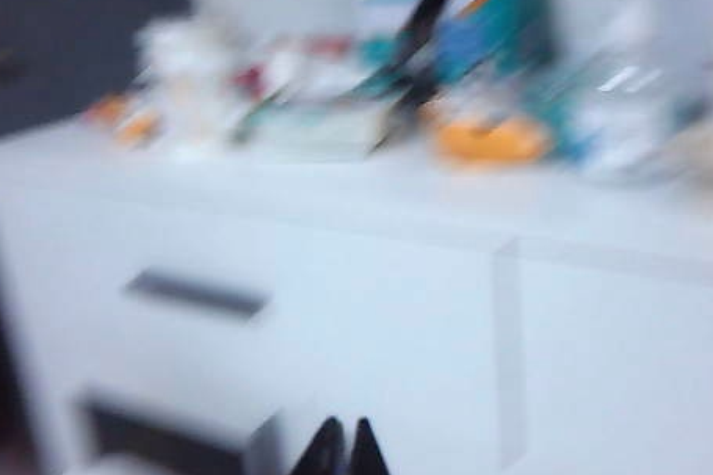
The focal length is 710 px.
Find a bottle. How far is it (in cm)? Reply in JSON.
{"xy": [622, 108], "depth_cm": 52.7}
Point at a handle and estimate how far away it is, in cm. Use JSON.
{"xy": [162, 286], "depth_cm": 68.2}
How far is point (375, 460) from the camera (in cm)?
8.5
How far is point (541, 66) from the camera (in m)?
1.011
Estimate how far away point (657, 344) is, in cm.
46.7
